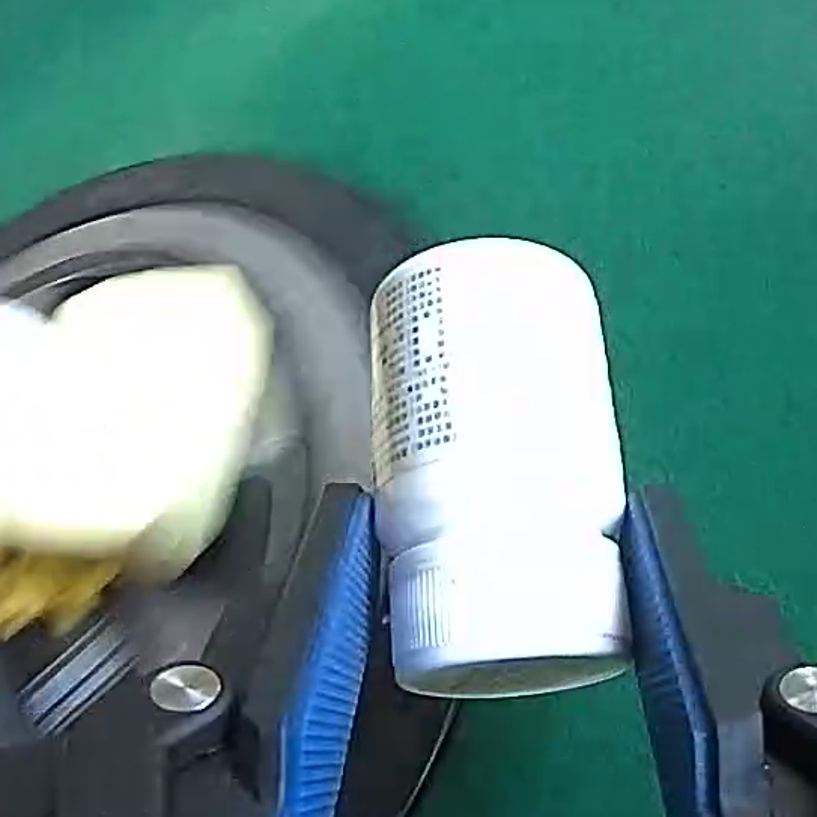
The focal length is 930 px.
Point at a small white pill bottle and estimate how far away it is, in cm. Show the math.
Location: (492, 452)
Endpoints: (374, 476), (623, 457)
Size in the image = sqrt((623 - 374)^2 + (476 - 457)^2) = 250 px
Real size ≈ 3.1 cm
Depth = focal length * real size / size in the image = 930 * 3.1 / 250 = 11.5 cm
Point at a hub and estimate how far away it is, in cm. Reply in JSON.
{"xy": [298, 196], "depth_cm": 22.7}
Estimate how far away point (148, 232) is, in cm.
23.9
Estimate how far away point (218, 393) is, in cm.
16.8
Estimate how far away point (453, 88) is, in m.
0.235
